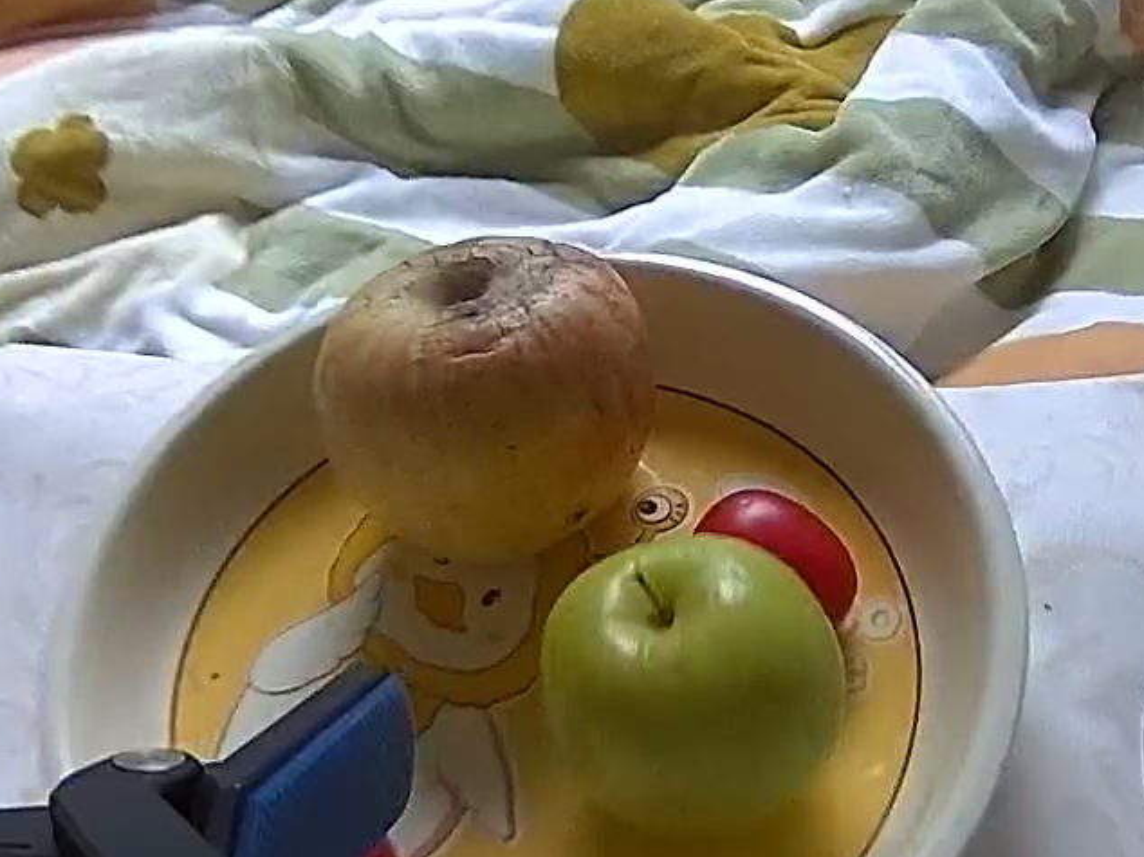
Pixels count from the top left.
(1) Any idea how wide the green apple is? Use mm. Roughly is fine.
Solution: 52
(2) Give an estimate of the distance between the green apple located at (684, 655) and the cream oval bowl located at (735, 338). Use mm. Roughly is fine.
Solution: 107
(3) Estimate the distance from the camera to the green apple. Use mm. Roughly is fine.
Solution: 218
